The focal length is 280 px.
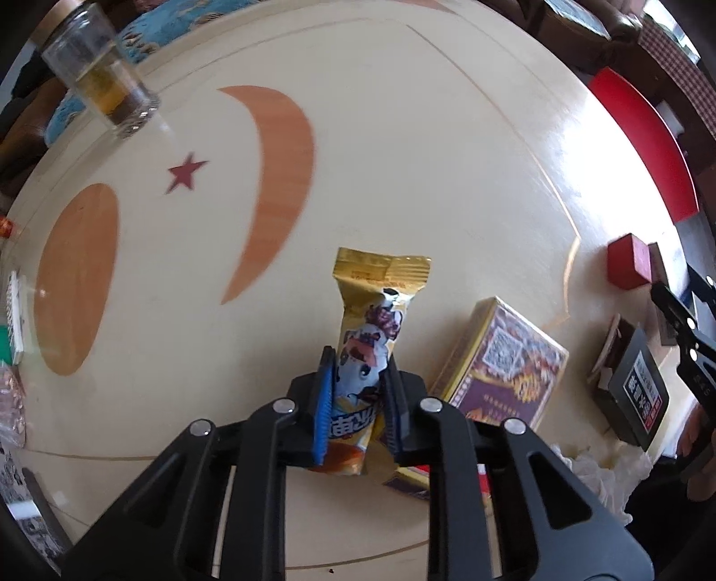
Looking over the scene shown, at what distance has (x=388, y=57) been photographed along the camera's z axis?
6.33 inches

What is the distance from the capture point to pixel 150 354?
12.0 cm

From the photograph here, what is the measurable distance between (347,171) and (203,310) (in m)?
0.105

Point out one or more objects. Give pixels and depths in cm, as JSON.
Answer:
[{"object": "snack wrapper", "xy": [371, 352], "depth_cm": 9.5}]

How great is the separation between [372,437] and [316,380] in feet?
0.110

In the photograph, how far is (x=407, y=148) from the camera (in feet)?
0.461

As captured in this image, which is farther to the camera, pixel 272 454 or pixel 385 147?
pixel 385 147

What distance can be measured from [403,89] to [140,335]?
0.230 m

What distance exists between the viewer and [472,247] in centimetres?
12.8

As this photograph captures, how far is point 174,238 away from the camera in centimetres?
13.3

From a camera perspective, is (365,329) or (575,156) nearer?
(365,329)

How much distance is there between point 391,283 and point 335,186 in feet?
0.224

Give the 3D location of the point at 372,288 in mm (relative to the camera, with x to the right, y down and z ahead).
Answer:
(5, 0, 95)

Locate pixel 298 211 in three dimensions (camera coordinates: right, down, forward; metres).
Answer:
(-0.030, -0.039, 0.134)

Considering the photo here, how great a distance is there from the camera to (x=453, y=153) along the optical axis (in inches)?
5.50

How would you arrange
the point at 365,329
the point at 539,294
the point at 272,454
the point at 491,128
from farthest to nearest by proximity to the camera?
the point at 491,128
the point at 539,294
the point at 365,329
the point at 272,454

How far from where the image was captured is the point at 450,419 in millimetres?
70

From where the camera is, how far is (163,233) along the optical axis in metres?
0.134
